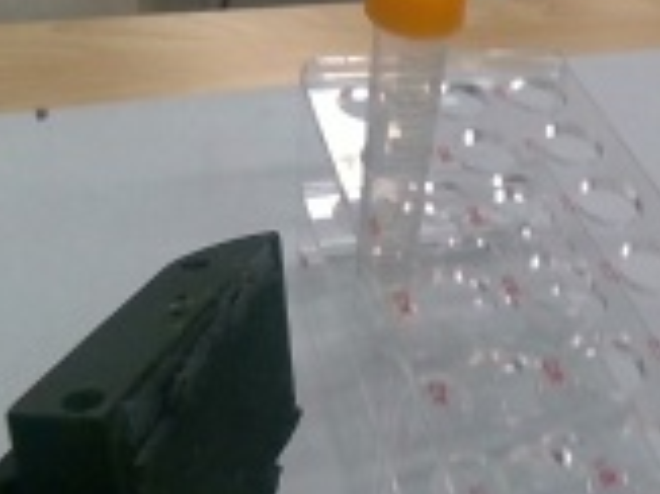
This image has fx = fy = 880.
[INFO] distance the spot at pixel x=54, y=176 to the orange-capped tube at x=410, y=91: 6.6 in
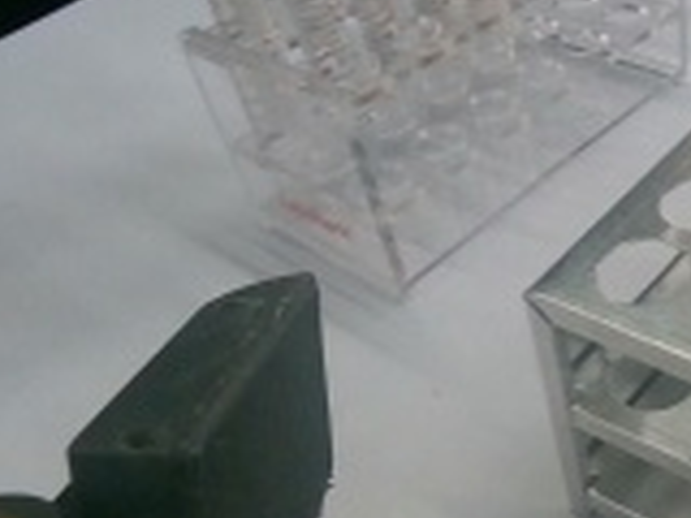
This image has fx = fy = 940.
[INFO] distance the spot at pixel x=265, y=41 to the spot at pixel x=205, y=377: 9.1 in
